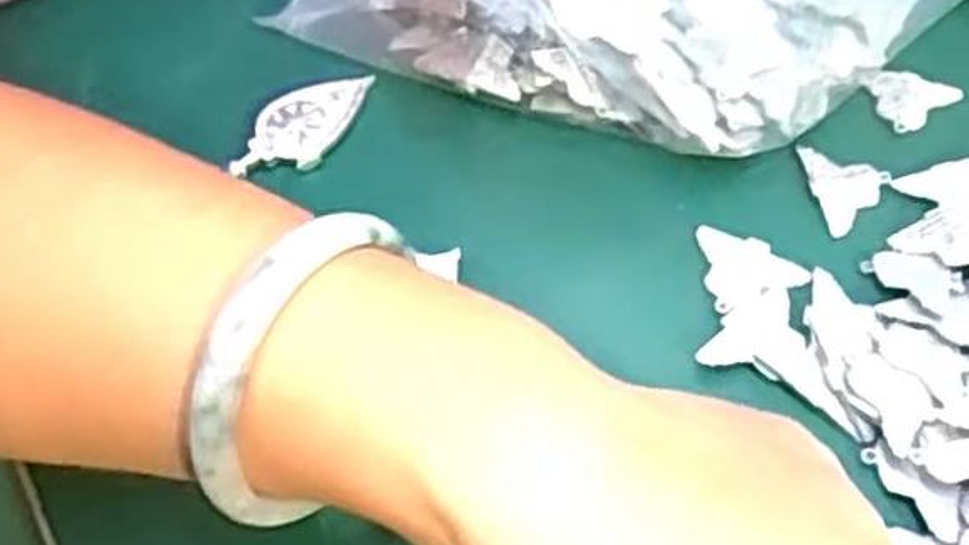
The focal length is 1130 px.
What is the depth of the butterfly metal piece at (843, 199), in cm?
36.7
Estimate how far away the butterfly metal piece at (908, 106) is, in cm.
39.4
